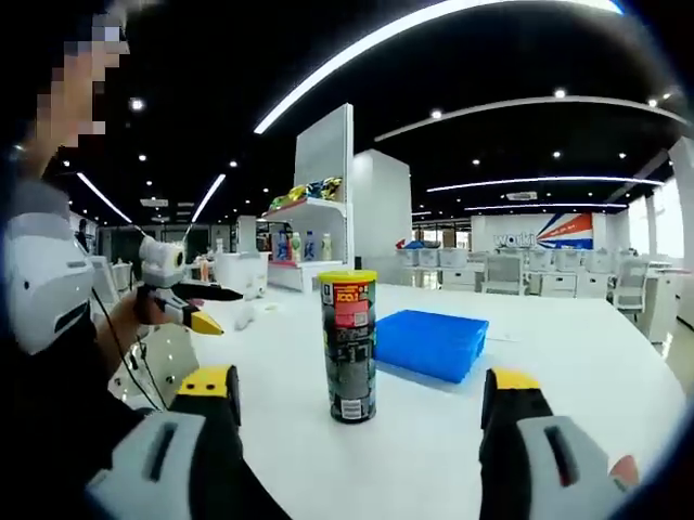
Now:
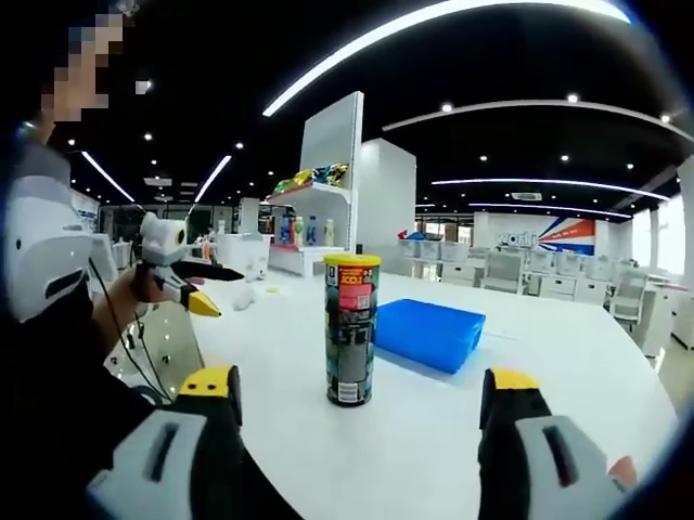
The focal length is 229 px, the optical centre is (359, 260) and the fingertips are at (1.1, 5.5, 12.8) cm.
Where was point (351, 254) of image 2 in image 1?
[349, 268]
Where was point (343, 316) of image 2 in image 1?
[341, 334]
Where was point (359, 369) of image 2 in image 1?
[361, 386]
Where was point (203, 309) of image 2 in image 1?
[206, 328]
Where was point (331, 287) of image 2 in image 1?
[327, 305]
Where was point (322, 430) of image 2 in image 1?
[326, 447]
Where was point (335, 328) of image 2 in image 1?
[334, 347]
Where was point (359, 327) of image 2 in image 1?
[358, 345]
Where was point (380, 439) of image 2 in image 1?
[385, 454]
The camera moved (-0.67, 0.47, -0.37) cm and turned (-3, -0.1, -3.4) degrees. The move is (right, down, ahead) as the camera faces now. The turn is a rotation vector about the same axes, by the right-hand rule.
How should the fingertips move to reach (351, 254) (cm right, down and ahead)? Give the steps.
Match in image 1: (349, 268)
Lens distortion: small
Without the rotation = (349, 268) rotated by (3, 0.1, 3.4) degrees = (349, 255)
Parallax in x = 349 − 351 = -2 px, too small to triangulate
Depth by eye ≈ 28.3 cm
Right of the camera = (x − centre x) × depth / focal length = (351 − 359) × 28.3 / 229 = -1.0 cm
Down from the camera = (y − centre y) × depth / focal length = (254 − 260) × 28.3 / 229 = -0.7 cm
From the fingertips = (right, down, depth) − fingertips = (-1.0, -0.7, 28.3) − (1.1, 5.5, 12.8) = (-2.1, -6.2, 15.5) cm
If I closed now, would that point be between the fingertips? no
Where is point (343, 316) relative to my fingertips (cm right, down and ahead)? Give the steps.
Match in image 1: (341, 334)
Lens distortion: small
Without the rotation = (341, 334) rotated by (3, 0.1, 3.4) degrees = (338, 320)
Parallax in x = 338 − 343 = -5 px, too small to triangulate
Depth by eye ≈ 25.3 cm
Right of the camera ≈ -1.8 cm
Down from the camera ≈ 6.4 cm
From the fingertips = (right, down, depth) − fingertips = (-1.8, 6.4, 25.3) − (1.1, 5.5, 12.8) = (-2.9, 0.9, 12.5) cm
If I closed now, would that point be between the fingertips? no
